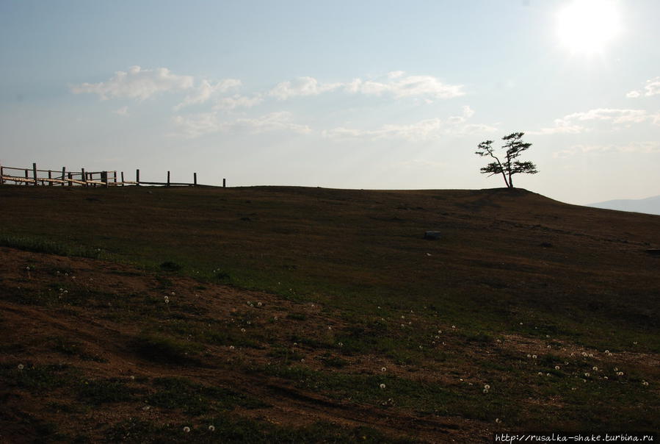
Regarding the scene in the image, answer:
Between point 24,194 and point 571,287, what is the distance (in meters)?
44.5

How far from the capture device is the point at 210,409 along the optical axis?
9477mm

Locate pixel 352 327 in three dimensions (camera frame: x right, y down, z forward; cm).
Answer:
(69, 329, 1650)

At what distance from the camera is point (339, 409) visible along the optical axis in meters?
10.2

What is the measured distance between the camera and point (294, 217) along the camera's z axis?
47.2 m

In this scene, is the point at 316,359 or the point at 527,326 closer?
the point at 316,359

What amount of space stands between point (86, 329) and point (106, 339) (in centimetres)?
75

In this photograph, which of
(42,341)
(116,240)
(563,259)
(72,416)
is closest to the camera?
(72,416)

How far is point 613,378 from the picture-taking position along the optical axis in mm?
13930

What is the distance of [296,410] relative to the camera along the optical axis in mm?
9891

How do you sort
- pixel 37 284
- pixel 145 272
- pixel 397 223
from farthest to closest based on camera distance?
pixel 397 223 > pixel 145 272 > pixel 37 284

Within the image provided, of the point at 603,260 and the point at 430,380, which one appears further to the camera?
the point at 603,260

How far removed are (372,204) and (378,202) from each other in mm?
2280

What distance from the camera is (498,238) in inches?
1745

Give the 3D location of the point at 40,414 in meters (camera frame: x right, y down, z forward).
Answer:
(-4.77, 3.17, 8.73)

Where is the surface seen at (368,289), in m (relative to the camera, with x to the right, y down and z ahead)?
(1.79, 3.15, 24.81)

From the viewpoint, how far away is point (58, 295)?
48.3 ft

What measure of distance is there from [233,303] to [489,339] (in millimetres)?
8458

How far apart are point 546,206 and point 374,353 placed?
2522 inches

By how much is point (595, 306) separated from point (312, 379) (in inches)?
754

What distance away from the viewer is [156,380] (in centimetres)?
1036

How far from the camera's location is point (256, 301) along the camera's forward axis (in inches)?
723

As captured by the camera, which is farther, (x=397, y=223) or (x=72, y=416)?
(x=397, y=223)
